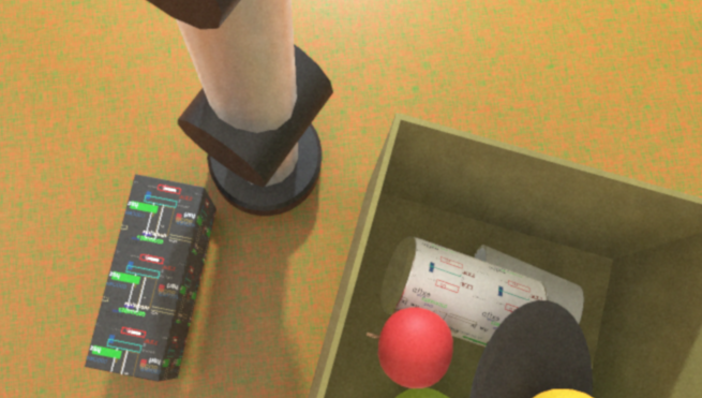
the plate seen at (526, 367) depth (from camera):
543 mm
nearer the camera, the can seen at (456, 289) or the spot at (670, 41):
the can seen at (456, 289)
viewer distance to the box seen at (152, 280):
580 mm
